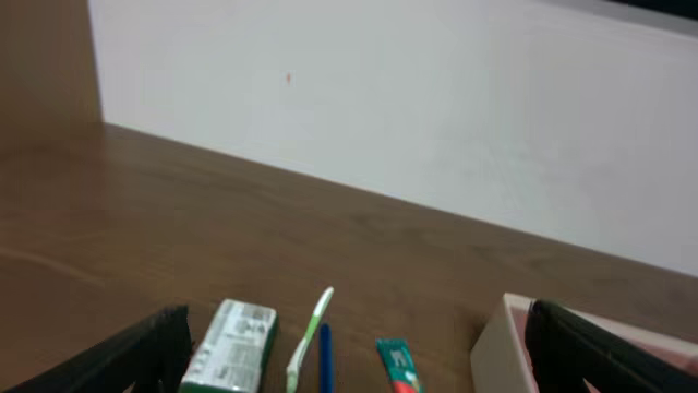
Using the camera on my hand, how far up or down is the toothpaste tube at x=394, y=350 from where I point in centimetres? Reply in plain English.
To line the gripper up with the toothpaste tube at x=394, y=350 in its own frame, it must move 22.0 cm down.
From the tips of the fingers, how far forward along the approach axis is the toothpaste tube at x=394, y=350 in centimetres? Reply in plain English.
The fingertips would draw level with the toothpaste tube at x=394, y=350 after a forward move of 17.7 cm.
How far is the toothpaste tube at x=394, y=350 displaced sideways from the gripper fingers in centimetres? Reply in plain English.
Lining my fingers up with the toothpaste tube at x=394, y=350 takes a sideways move of 4.3 cm to the right.
